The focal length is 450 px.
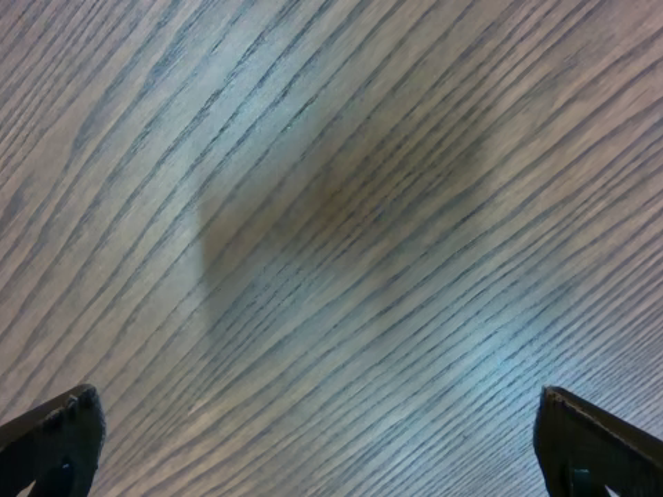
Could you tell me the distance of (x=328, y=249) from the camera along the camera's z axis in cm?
19.1

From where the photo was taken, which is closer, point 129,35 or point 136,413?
point 129,35

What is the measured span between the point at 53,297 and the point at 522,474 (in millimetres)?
236

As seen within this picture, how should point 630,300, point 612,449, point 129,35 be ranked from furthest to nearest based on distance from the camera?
point 630,300
point 129,35
point 612,449

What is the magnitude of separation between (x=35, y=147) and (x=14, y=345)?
9.3 cm

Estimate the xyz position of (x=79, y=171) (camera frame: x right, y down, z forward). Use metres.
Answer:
(-0.105, -0.032, 0.182)

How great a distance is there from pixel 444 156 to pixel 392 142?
0.022 m

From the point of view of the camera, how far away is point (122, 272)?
7.59 inches

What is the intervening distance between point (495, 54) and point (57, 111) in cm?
17.4

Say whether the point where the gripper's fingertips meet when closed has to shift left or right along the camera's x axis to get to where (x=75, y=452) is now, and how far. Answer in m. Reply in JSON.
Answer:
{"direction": "left", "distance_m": 0.045}

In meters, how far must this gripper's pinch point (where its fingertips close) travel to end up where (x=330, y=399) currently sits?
0.120

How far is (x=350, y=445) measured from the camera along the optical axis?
0.215 m

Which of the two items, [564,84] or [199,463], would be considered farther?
[199,463]

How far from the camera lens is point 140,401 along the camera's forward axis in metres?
0.208

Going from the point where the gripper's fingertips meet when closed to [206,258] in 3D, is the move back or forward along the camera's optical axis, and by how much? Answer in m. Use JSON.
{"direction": "forward", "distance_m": 0.097}

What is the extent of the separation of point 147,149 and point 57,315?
0.287 feet

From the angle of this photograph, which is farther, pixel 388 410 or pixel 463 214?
pixel 388 410

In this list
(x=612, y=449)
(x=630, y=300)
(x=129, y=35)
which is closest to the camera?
(x=612, y=449)

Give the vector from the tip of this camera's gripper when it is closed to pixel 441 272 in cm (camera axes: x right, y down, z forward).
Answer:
(5.0, -2.4, 10.0)

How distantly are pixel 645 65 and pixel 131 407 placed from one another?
0.864 ft

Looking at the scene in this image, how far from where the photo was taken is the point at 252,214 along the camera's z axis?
187 millimetres

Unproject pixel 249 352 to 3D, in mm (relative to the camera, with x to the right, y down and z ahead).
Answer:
(-37, 47, 203)

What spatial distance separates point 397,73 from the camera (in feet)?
0.572

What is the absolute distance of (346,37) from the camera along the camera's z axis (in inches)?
6.73

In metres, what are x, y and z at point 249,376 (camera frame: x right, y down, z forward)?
(-0.038, 0.059, 0.205)

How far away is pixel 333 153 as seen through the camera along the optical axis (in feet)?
0.596

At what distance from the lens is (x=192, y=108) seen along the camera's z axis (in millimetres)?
176
